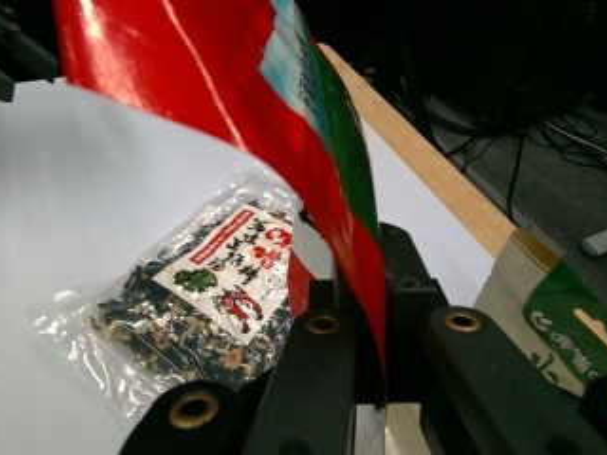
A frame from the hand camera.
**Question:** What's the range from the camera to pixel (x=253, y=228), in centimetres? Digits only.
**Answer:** 39.9

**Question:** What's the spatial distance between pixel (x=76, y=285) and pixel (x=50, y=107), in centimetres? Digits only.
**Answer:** 28.3

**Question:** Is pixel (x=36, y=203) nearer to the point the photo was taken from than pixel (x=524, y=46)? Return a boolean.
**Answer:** True

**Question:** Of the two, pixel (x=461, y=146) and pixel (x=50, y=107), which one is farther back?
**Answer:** pixel (x=461, y=146)

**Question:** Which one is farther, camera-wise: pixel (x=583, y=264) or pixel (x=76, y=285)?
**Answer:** pixel (x=583, y=264)

